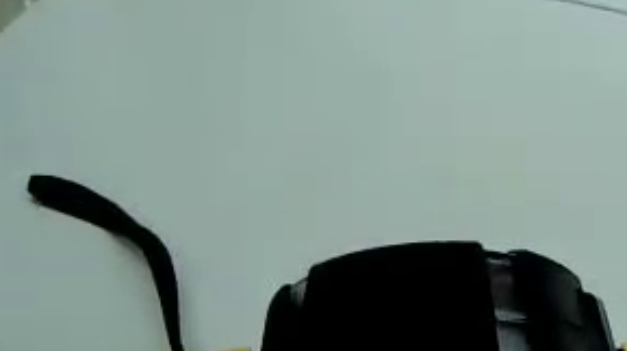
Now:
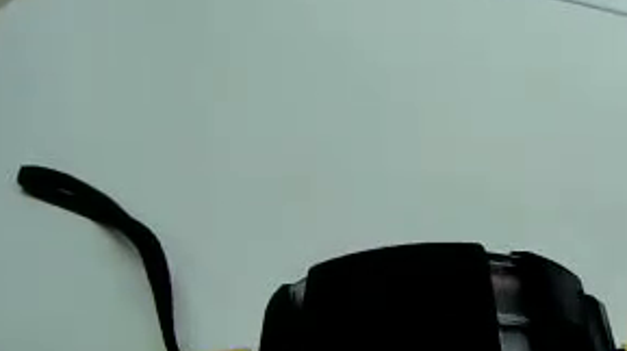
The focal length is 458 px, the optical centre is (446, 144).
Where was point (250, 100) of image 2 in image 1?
[256, 108]
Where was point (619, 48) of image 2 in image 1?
[625, 48]
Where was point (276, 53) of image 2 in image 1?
[282, 60]
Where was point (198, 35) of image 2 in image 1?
[205, 45]
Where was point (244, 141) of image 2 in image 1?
[249, 148]
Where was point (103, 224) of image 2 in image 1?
[111, 231]
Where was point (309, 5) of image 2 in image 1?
[314, 13]
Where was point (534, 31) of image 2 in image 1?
[540, 33]
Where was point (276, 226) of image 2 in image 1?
[281, 230]
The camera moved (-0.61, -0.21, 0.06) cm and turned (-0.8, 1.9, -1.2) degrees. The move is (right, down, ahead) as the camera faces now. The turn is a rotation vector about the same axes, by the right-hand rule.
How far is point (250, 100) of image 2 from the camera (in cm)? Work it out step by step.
In image 1: (256, 108)
Lens distortion: too large to triangulate
Depth ~ 24.1 cm
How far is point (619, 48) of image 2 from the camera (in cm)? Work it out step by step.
In image 1: (625, 48)
Lens distortion: too large to triangulate
Depth ~ 38.0 cm
